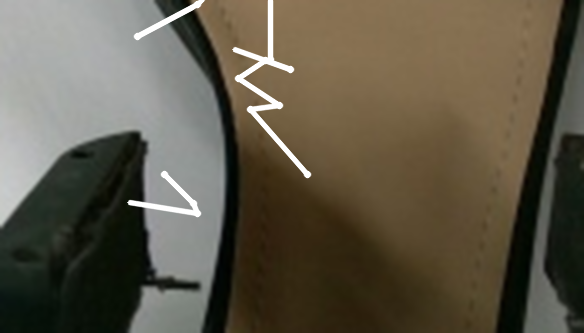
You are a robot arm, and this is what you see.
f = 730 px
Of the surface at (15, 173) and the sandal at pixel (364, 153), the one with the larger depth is the surface at (15, 173).
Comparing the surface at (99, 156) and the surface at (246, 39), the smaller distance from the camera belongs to the surface at (99, 156).
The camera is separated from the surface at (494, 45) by 12.2 cm.
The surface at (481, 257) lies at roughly 11.6 cm from the camera.
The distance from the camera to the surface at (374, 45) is 12.2 cm.
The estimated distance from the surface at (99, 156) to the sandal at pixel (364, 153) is 4.6 cm.
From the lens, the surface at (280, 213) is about 11.9 cm away.
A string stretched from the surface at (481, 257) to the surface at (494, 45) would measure 3.5 cm.
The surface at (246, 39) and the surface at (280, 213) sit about 3.0 cm from each other.
